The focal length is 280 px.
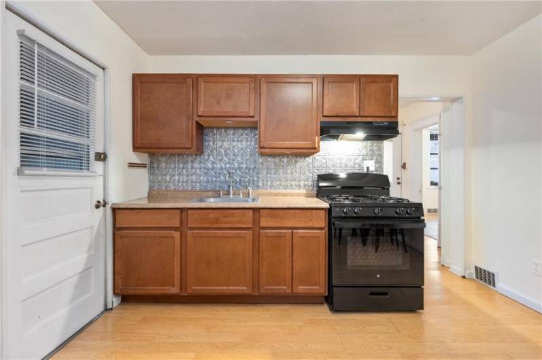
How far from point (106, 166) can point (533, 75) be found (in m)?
3.53

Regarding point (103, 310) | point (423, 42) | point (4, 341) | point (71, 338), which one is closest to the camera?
point (4, 341)

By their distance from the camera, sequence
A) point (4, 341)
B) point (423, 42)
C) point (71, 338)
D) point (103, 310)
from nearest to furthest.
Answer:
point (4, 341)
point (71, 338)
point (103, 310)
point (423, 42)

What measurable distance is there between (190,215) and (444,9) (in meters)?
2.54

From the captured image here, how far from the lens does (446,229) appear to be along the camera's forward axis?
3.32 meters

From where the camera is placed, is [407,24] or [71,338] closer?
[71,338]

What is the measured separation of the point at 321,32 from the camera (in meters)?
2.47

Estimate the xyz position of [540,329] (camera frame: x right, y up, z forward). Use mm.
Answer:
(1902, -1054, 1978)

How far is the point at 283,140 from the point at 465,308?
2.06 metres

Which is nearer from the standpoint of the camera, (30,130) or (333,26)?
(30,130)

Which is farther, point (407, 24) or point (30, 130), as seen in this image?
point (407, 24)

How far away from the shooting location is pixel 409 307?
7.34 feet

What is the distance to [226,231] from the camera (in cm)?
231

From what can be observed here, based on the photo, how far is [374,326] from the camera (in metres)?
2.04

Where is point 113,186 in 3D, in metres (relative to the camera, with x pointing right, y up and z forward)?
(-1.29, -0.05, 2.30)

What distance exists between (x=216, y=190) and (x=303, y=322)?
4.98ft

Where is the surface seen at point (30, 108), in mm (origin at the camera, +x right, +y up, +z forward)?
(-1331, 397, 1548)

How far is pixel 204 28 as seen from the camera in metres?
2.41

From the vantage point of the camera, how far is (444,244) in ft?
11.1

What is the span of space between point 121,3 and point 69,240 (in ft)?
5.67

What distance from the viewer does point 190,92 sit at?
2.59 metres

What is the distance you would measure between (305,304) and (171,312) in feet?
3.59

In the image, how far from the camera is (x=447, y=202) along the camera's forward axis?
3.24 meters
